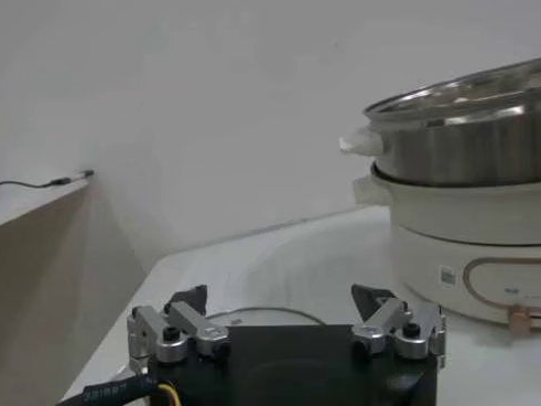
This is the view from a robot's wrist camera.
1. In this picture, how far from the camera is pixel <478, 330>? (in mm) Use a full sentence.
The picture puts pixel <478, 330> at a depth of 353 mm.
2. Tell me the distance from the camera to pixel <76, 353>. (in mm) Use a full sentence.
The picture puts pixel <76, 353> at a depth of 893 mm.
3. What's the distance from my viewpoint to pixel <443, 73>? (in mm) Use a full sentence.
The depth at pixel <443, 73> is 690 mm.
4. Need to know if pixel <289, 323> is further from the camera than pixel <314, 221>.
no
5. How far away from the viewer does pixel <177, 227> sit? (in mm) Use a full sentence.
The z-distance from the camera to pixel <177, 227> is 794 mm.
